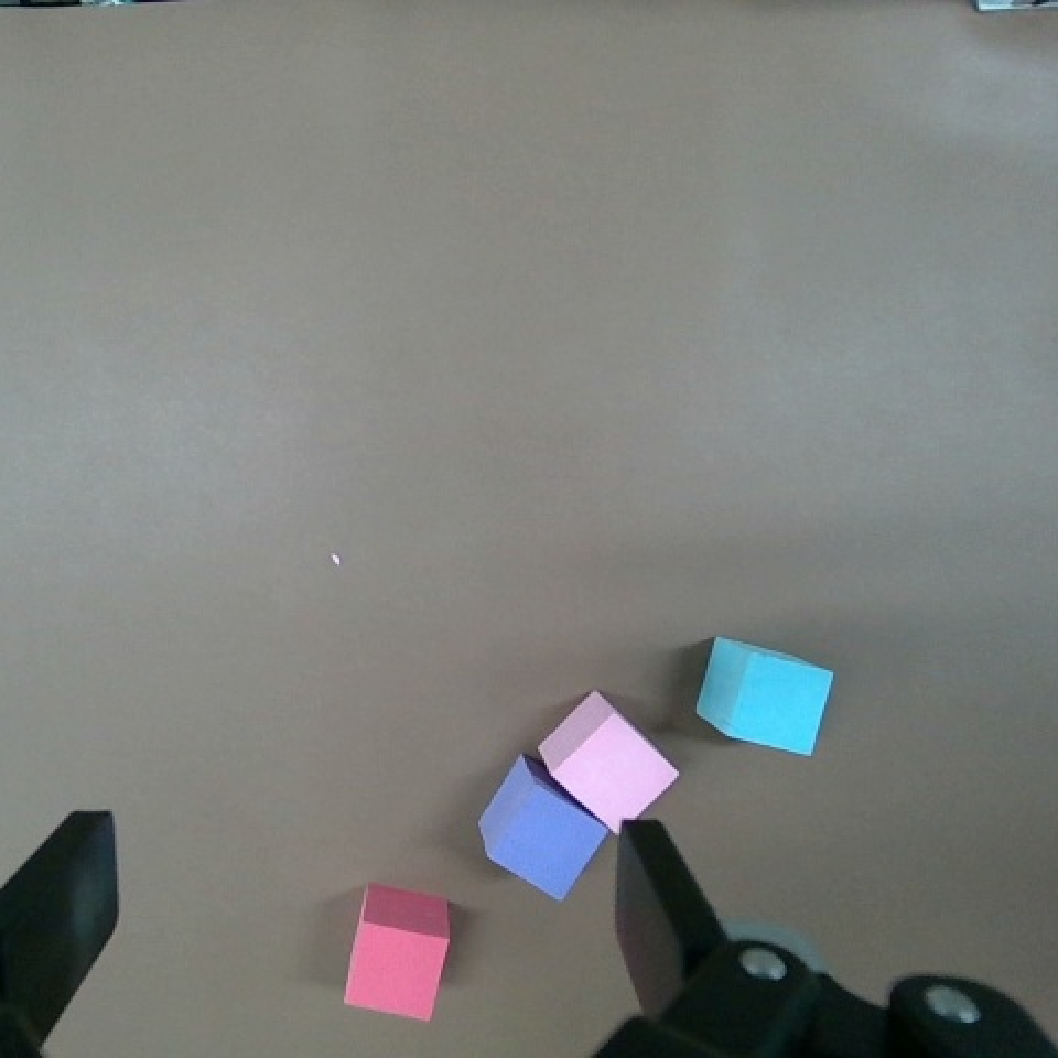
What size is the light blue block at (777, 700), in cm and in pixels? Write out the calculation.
True size ~ 7.8 cm
Endpoints: (706, 681), (823, 713)
Size in pixels = sqrt((823 - 706)**2 + (713 - 681)**2) = 121 px
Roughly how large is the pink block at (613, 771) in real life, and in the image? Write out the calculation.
True size ~ 7.9 cm
Endpoints: (563, 721), (647, 806)
Size in pixels = sqrt((647 - 563)**2 + (806 - 721)**2) = 120 px
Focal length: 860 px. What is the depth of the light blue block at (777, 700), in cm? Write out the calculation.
Depth = focal length * true size / size in pixels = 860 * 7.8 / 121 = 55.4 cm
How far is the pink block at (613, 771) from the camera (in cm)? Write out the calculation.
Depth = focal length * true size / size in pixels = 860 * 7.9 / 120 = 56.6 cm
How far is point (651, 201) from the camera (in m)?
0.60
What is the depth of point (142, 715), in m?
0.62
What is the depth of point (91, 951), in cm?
14.1
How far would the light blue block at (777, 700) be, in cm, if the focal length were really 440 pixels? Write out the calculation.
Depth = focal length * true size / size in pixels = 440 * 7.8 / 121 = 28.4 cm
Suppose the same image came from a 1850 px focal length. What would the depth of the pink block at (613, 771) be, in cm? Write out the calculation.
Depth = focal length * true size / size in pixels = 1850 * 7.9 / 120 = 121.8 cm
